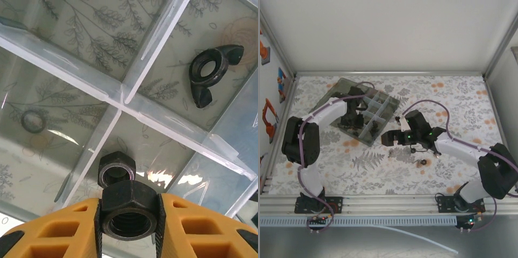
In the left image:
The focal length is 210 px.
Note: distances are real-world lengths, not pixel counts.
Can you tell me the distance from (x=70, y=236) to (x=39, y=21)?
111mm

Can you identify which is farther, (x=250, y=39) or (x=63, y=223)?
(x=250, y=39)

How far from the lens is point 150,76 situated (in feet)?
0.421

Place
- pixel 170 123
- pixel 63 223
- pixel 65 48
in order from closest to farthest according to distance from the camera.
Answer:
pixel 63 223, pixel 170 123, pixel 65 48

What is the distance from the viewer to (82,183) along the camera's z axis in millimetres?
152

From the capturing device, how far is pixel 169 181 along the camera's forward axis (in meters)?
0.153

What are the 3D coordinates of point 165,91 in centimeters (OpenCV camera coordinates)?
(2.3, -2.3, 13.2)

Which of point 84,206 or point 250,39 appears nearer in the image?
point 84,206

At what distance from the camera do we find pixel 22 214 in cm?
16.0

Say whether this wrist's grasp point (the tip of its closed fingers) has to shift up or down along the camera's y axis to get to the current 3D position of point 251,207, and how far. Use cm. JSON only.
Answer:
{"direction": "down", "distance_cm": 2.2}

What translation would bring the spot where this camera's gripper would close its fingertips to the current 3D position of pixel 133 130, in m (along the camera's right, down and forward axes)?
(0.003, -0.034, 0.046)

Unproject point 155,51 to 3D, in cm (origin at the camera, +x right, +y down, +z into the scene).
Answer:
(0.9, -2.6, 7.1)

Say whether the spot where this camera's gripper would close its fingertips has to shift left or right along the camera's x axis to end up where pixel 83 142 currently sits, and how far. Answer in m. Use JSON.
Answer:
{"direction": "left", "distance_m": 0.031}

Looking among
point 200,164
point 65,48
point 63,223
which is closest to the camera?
point 63,223

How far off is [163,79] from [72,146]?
7.3 centimetres

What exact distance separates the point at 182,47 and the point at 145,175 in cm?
8.7

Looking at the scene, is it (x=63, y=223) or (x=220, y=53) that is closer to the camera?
(x=63, y=223)

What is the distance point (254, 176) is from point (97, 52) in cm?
10.1

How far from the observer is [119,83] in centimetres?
12.3

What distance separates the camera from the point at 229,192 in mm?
99

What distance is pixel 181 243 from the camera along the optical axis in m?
0.056

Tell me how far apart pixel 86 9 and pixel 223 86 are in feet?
0.303

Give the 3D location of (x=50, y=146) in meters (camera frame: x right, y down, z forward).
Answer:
(-0.053, 0.012, 0.142)

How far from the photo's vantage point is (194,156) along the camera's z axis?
146mm

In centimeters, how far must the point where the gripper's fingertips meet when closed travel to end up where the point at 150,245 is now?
10.3

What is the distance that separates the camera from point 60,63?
0.079 m
